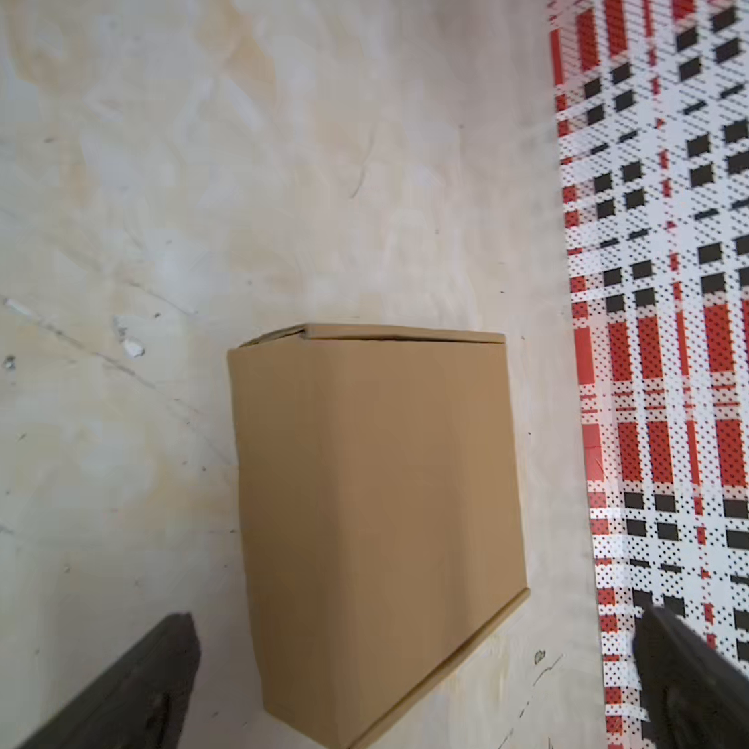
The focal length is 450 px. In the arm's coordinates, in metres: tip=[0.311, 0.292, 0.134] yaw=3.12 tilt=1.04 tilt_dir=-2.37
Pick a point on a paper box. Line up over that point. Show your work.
Paper box: pixel (379, 523)
Going straight down, the gripper lands at: (160, 573)
Gap right in the picture ≈ 0.062 m
Gap up in the picture ≈ 0.015 m
Picture right, in the arm's axes = (cos(yaw), sin(yaw)) = (cos(3.12), sin(3.12)) = (-1.000, 0.022)
Picture up, in the arm's axes = (-sin(yaw), cos(yaw)) = (-0.022, -1.000)
Move = gap right × picture right + gap up × picture up = 0.062 × (-1.000, 0.022) + 0.015 × (-0.022, -1.000) = (-0.062, -0.014) m
New position = tip + move = (0.311, 0.292) + (-0.062, -0.014) = (0.249, 0.278) m
Distance to move = √((-0.062)² + (-0.014)²) = 0.064 m
Lined up already (within 0.02 m)? 0.064 ≥ 0.02, so no
